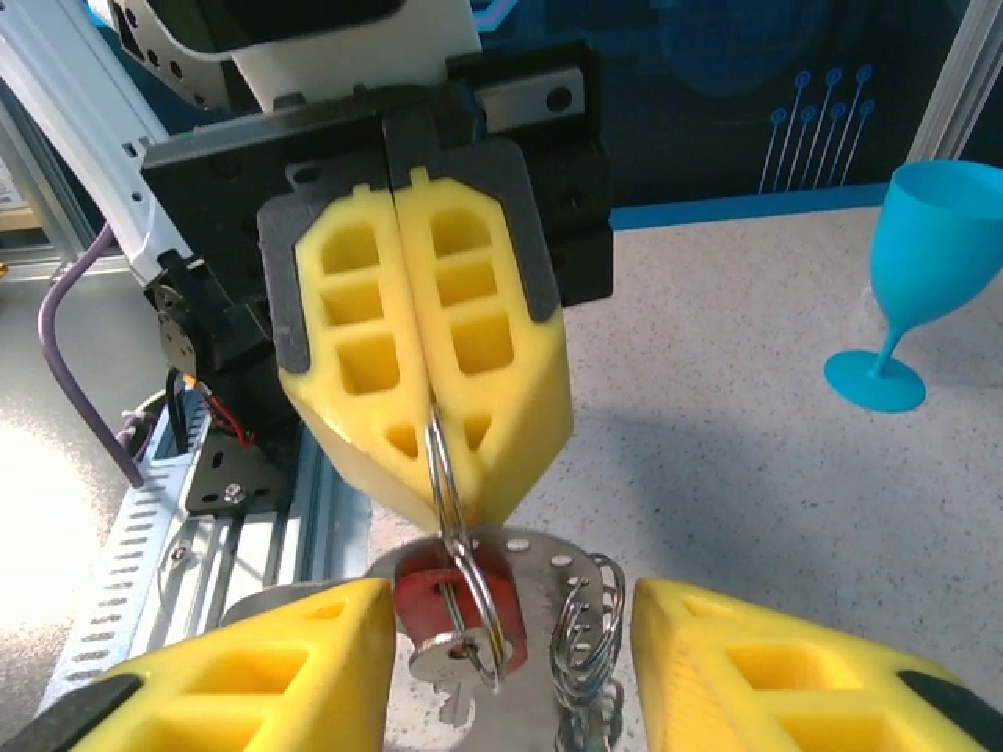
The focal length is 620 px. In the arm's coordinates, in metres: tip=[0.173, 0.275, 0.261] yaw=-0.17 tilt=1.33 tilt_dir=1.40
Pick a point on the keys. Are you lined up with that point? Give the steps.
Keys: at (427, 600)
Going straight down, the gripper lands at: (513, 632)
Error right in the picture ≈ -0.014 m
Error up in the picture ≈ 0.004 m
Picture right, in the arm's axes = (cos(yaw), sin(yaw)) = (cos(-0.17), sin(-0.17)) = (0.986, -0.169)
Picture up, in the arm's axes = (-sin(yaw), cos(yaw)) = (0.169, 0.986)
Move = error right · picture right + error up · picture up = -0.014 · (0.986, -0.169) + 0.004 · (0.169, 0.986) = (-0.013, 0.006) m
Target = tip + move = (0.173, 0.275) + (-0.013, 0.006) = (0.160, 0.281) m
Distance to move = √((-0.013)² + 0.006²) = 0.014 m
Lined up (within 0.02 m)? 0.014 < 0.02, so yes
